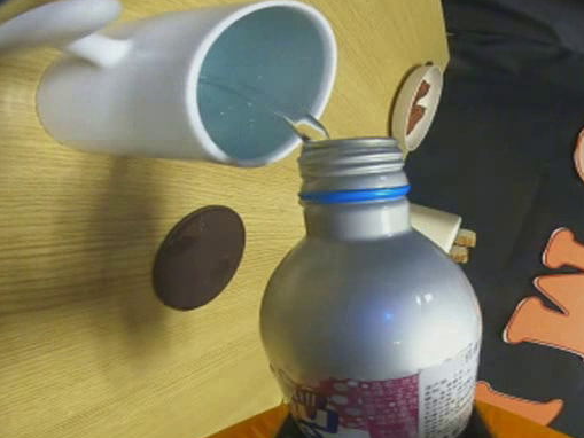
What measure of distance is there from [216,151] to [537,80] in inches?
40.91

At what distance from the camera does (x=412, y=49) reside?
1.965 ft

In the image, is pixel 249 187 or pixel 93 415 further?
pixel 249 187

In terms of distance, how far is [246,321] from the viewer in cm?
43.4

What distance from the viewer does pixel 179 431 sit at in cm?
34.0

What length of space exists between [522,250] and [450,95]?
526 mm

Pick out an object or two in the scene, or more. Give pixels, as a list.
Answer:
- blue neck ring [357, 196]

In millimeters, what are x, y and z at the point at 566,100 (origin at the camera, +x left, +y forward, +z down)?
(-711, 757, -414)

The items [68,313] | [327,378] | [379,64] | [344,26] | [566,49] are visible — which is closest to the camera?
[327,378]

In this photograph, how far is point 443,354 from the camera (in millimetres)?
88

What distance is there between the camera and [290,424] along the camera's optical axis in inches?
4.64

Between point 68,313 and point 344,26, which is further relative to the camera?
point 344,26

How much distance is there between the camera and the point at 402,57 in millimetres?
566

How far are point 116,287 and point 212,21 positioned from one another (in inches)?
8.12

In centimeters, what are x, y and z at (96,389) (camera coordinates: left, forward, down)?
(16.4, 22.9, 14.0)

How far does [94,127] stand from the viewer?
13.1 centimetres

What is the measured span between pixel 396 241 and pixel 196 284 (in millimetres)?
259

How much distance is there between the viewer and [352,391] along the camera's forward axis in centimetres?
9.1
